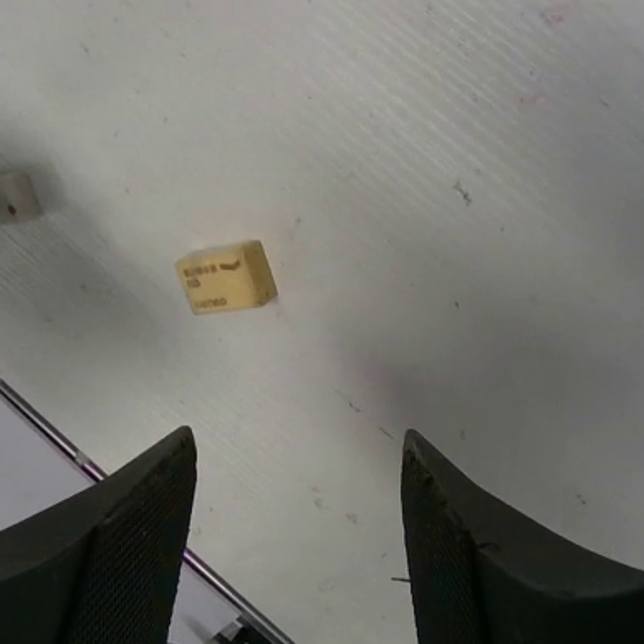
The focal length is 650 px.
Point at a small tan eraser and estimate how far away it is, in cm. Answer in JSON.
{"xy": [227, 277], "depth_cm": 23.4}
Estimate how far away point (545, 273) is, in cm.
19.5
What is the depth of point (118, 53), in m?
0.223
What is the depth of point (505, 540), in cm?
8.5
